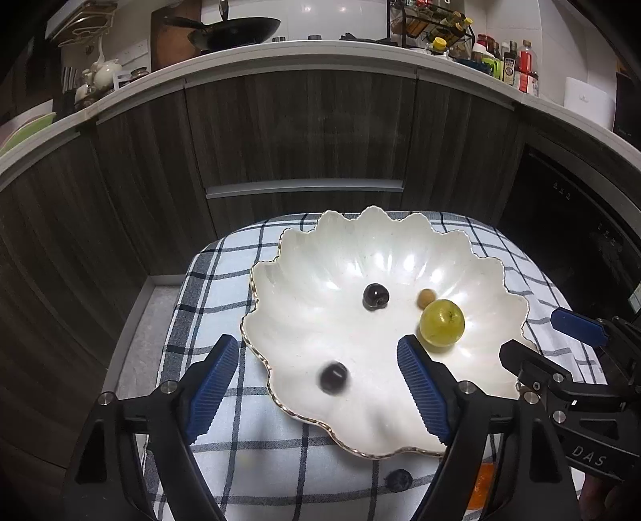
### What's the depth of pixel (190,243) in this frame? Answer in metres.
Approximately 0.782 m.

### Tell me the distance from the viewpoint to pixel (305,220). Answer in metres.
I'd say 0.412 m.

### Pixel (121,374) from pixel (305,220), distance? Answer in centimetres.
87.0 cm or so.

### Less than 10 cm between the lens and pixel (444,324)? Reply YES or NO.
NO

